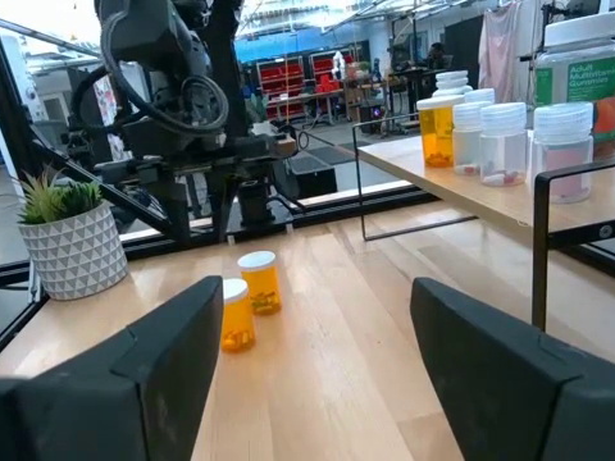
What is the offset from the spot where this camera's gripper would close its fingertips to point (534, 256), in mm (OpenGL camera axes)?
(131, 3, -145)

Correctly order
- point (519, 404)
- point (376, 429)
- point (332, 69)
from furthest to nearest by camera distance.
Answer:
1. point (332, 69)
2. point (376, 429)
3. point (519, 404)

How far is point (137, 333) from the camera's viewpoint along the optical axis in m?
0.071

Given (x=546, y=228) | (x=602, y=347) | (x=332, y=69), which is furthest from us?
(x=332, y=69)

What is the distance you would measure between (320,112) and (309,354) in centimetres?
405.8

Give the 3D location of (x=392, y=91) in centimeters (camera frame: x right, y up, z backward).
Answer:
(85.9, 141.4, -428.0)

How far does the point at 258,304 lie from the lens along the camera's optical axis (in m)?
0.494

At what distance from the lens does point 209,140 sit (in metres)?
0.407

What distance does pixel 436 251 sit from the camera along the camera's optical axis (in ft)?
2.001

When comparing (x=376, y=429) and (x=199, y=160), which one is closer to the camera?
(x=376, y=429)

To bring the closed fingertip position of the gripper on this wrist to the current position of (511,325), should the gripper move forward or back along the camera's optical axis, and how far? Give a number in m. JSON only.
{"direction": "back", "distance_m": 0.030}

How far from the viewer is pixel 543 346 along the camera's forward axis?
0.072 m

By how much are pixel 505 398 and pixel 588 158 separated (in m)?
0.284

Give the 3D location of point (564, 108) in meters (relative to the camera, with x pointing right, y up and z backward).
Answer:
(0.178, 0.085, -0.298)

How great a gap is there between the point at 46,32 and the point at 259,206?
3920mm

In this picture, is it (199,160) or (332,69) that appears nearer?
(199,160)

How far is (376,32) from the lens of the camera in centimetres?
420.8

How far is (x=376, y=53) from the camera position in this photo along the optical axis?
4.232 m

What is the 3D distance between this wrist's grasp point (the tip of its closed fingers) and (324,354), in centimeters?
32.2

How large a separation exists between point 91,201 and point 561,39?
0.615m

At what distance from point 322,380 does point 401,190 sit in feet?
1.788

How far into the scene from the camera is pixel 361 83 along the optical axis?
424.7 centimetres

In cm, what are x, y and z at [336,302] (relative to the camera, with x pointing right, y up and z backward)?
(3.4, -8.8, -50.8)

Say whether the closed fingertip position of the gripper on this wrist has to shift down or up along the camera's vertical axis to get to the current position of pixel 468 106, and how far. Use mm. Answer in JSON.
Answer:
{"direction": "up", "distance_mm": 128}

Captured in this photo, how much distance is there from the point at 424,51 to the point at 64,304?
440.9 cm

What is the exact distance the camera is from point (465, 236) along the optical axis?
0.646 metres

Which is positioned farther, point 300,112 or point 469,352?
point 300,112
